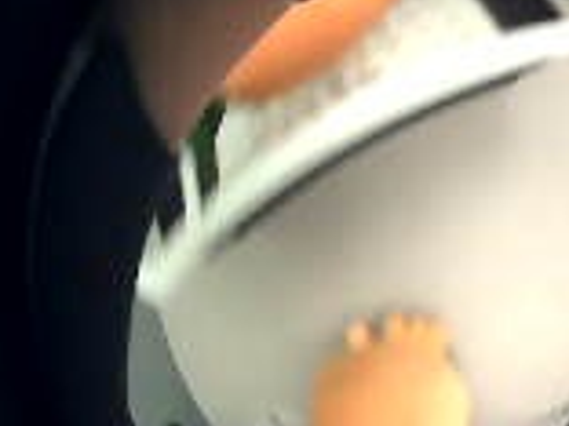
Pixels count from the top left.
At what distance from the camera does the spot at (279, 107) appear, in cm?
27.0
What is the distance between the camera and the spot at (410, 278), in cm?
23.9
The spot at (486, 420) — depth, in cm?
19.3
